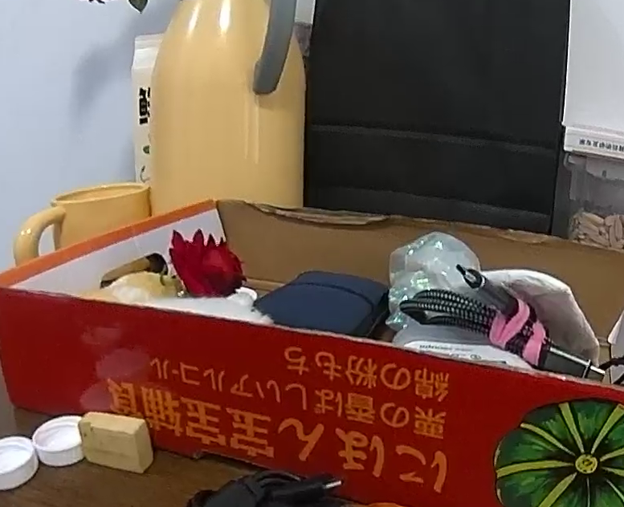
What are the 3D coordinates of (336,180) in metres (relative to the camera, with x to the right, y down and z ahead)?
(0.023, -0.075, 0.608)

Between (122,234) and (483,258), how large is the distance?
23.9cm

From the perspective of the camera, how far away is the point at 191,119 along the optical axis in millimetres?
487

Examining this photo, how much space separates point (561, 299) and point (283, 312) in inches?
5.68

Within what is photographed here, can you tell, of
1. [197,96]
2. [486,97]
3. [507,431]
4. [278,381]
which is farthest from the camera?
[486,97]

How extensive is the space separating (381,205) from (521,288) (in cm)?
35.5

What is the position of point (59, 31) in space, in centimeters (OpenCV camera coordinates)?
(-40.9, -38.1, 86.6)

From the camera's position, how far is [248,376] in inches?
8.56

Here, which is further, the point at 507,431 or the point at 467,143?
the point at 467,143

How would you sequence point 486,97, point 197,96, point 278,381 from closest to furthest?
1. point 278,381
2. point 197,96
3. point 486,97

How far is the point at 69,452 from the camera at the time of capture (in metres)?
0.24

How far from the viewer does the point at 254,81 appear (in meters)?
0.47

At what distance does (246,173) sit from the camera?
0.50 meters

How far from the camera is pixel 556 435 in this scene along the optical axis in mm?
173

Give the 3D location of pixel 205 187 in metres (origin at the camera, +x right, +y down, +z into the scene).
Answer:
(-0.088, -0.058, 0.497)

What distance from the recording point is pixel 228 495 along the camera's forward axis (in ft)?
0.66

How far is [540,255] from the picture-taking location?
1.243 feet

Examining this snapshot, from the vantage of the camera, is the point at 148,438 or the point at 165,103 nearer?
the point at 148,438

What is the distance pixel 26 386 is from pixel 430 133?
418 mm

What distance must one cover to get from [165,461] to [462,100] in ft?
1.40

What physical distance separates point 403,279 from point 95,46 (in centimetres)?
71.6

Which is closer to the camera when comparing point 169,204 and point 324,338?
point 324,338

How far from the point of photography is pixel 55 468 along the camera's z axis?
240mm
